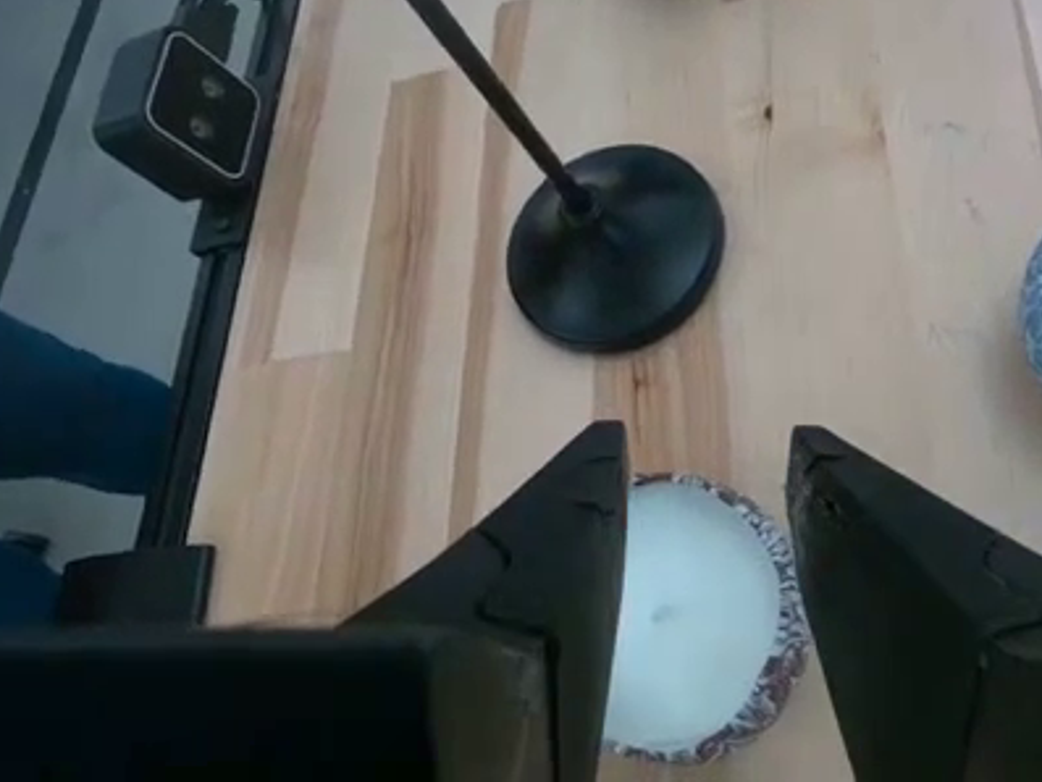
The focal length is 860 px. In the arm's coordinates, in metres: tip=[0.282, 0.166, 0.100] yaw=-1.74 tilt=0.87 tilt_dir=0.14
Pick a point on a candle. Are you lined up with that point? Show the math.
Candle: pixel (691, 599)
Spot straight below the gripper: (832, 586)
Error right in the image ≈ -0.026 m
Error up in the image ≈ -0.006 m
Image right, in the arm's axes = (cos(yaw), sin(yaw)) = (cos(-1.74), sin(-1.74)) = (-0.168, -0.986)
Image up, in the arm's axes = (-sin(yaw), cos(yaw)) = (0.986, -0.168)
Move = error right × image right + error up × image up = -0.026 × (-0.168, -0.986) + (-0.006) × (0.986, -0.168) = (-0.002, 0.027) m
New position = tip + move = (0.282, 0.166) + (-0.002, 0.027) = (0.280, 0.193) m
Length of the move = √((-0.002)² + 0.027²) = 0.027 m
Lined up (within 0.02 m)? 0.027 ≥ 0.02, so no
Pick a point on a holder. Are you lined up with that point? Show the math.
Holder: pixel (615, 245)
Spot straight below the gripper: (832, 586)
Error right in the image ≈ -0.050 m
Error up in the image ≈ 0.097 m
Image right, in the arm's axes = (cos(yaw), sin(yaw)) = (cos(-1.74), sin(-1.74)) = (-0.168, -0.986)
Image up, in the arm's axes = (-sin(yaw), cos(yaw)) = (0.986, -0.168)
Move = error right × image right + error up × image up = -0.050 × (-0.168, -0.986) + 0.097 × (0.986, -0.168) = (0.104, 0.033) m
New position = tip + move = (0.282, 0.166) + (0.104, 0.033) = (0.386, 0.199) m
Length of the move = √(0.104² + 0.033²) = 0.109 m
Lined up (within 0.02 m)? 0.109 ≥ 0.02, so no
